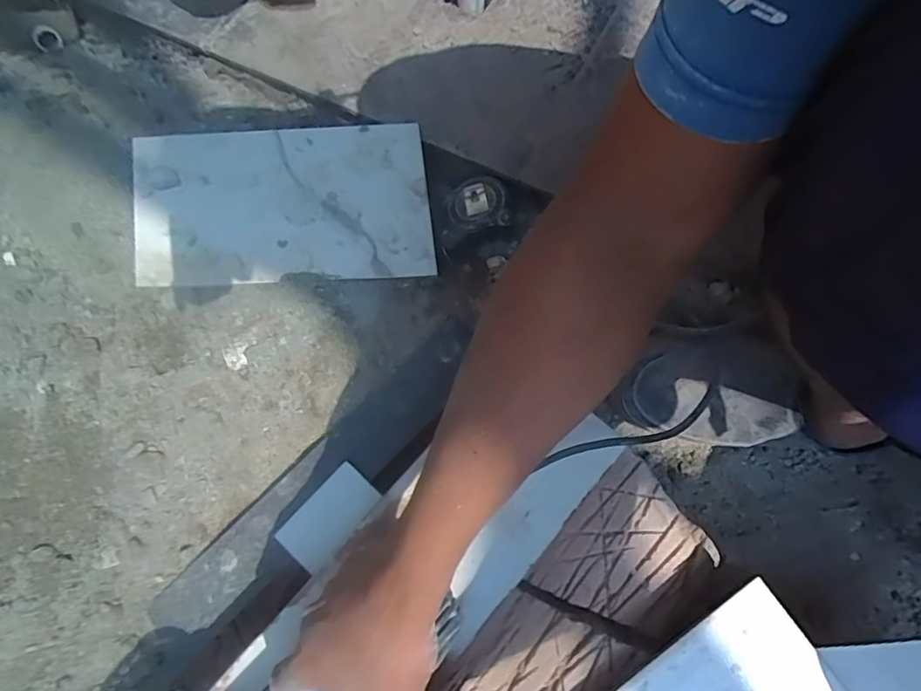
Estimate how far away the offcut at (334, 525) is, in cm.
48.3
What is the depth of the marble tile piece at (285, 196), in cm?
54.4
